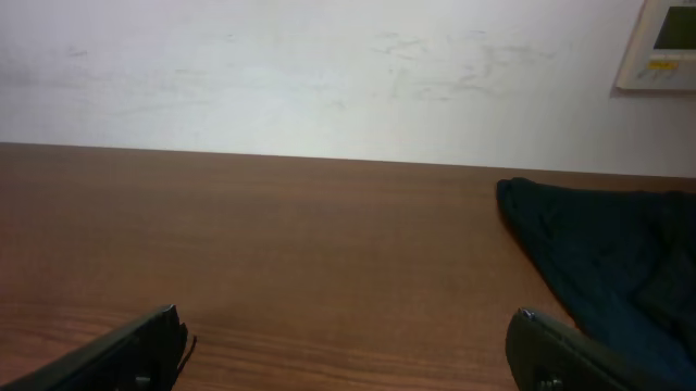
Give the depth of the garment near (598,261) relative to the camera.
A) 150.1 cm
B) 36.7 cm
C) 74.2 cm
B
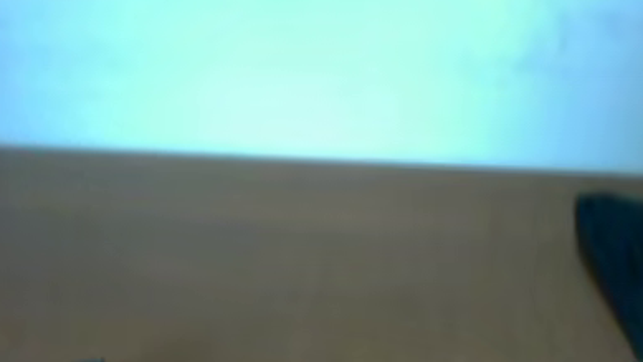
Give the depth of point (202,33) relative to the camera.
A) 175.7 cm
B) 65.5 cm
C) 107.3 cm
B
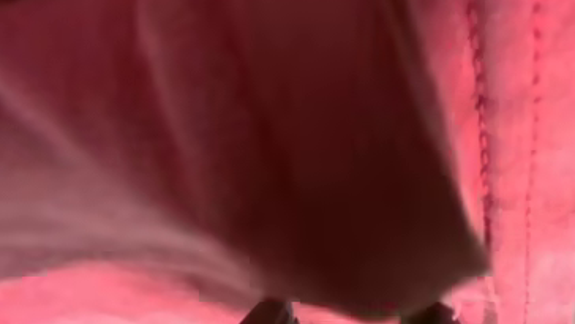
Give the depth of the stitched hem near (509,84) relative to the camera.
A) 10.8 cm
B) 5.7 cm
B
